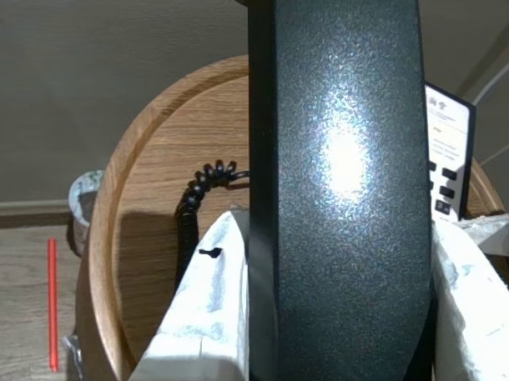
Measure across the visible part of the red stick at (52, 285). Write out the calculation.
True span ≈ 23.7 cm
Edges: (51, 238), (54, 371)
Apparent span = √((54 - 51)² + (371 - 238)²) = 133 px
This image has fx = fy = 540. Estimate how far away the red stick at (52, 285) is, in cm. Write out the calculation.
Depth = focal length · true span / apparent span = 540 · 23.7 / 133 = 96.2 cm
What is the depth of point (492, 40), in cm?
68.5
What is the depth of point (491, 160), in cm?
109.1
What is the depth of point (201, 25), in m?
0.553
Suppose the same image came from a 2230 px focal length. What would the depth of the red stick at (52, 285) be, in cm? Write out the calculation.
Depth = focal length · true span / apparent span = 2230 · 23.7 / 133 = 397.4 cm
